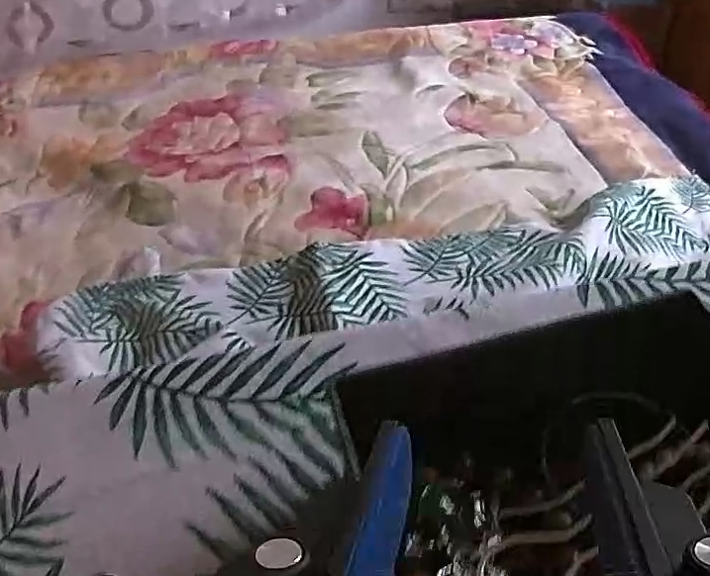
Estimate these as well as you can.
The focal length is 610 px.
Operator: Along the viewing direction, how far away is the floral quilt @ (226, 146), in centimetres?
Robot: Roughly 89.8 centimetres from the viewpoint.
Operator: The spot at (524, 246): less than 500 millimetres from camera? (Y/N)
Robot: N.
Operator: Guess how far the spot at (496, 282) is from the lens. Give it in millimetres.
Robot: It's roughly 640 millimetres from the lens.
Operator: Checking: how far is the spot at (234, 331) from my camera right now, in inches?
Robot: The camera is 23.8 inches from the spot at (234, 331).
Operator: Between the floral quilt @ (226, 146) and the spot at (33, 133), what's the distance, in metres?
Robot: I'd say 0.381 metres.
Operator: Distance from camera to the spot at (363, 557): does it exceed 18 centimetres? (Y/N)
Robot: N.
